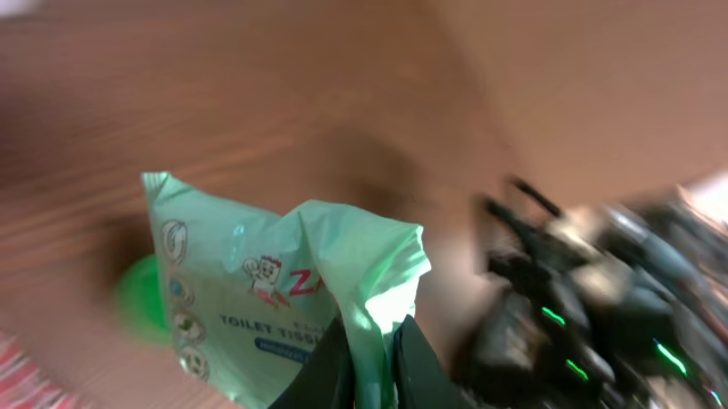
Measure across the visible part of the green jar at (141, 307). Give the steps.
Actual size ≈ 6.3 cm
Endpoints: (134, 264), (147, 337)
Apparent size = √((147 - 134)² + (337 - 264)²) = 74 px
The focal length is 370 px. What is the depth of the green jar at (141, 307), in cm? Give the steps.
Depth = focal length · actual size / apparent size = 370 · 6.3 / 74 = 31.5 cm
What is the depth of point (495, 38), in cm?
77.6
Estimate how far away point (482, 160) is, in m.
0.775
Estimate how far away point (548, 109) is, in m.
0.786
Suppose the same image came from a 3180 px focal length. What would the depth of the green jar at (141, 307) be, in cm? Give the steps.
Depth = focal length · actual size / apparent size = 3180 · 6.3 / 74 = 270.7 cm
